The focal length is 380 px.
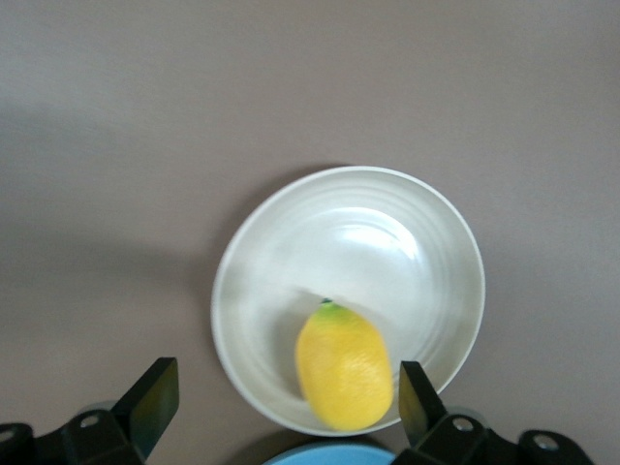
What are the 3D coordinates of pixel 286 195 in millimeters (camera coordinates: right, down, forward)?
(-17, -27, 241)

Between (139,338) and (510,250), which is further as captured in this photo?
(510,250)

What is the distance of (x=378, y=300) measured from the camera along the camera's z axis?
28.5 centimetres

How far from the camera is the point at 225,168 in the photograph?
25.6cm

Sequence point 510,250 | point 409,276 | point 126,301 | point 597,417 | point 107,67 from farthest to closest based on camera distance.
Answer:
point 597,417, point 510,250, point 409,276, point 126,301, point 107,67

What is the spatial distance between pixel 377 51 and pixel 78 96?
0.651ft

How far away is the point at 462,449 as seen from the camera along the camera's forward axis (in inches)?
3.68

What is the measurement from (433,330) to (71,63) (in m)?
0.31

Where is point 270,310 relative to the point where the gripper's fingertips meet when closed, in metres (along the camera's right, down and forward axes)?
(-0.020, -0.009, 0.105)

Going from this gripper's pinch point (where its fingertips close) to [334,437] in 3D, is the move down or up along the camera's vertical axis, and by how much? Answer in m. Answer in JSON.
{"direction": "down", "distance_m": 0.101}

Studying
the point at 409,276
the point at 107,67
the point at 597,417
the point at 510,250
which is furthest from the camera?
the point at 597,417

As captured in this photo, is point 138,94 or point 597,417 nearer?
point 138,94

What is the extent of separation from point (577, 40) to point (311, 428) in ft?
1.18

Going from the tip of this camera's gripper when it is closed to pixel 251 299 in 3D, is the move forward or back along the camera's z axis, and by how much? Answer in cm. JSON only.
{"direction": "forward", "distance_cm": 9.7}

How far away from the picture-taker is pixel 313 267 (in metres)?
0.27

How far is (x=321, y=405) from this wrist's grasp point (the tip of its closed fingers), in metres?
0.09

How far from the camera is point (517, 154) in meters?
0.29

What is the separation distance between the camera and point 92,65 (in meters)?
0.23

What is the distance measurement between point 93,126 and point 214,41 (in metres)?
0.10

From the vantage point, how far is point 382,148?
27.4 cm

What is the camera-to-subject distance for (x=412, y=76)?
0.884ft

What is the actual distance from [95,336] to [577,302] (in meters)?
0.39

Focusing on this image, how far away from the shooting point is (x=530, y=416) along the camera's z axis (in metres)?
0.34

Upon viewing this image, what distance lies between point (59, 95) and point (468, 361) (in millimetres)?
360

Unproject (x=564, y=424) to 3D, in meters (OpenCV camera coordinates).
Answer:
(0.237, 0.178, 0.351)

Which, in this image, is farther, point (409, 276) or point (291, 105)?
point (409, 276)

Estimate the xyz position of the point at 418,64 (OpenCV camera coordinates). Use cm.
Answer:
(7.6, -12.4, 26.9)
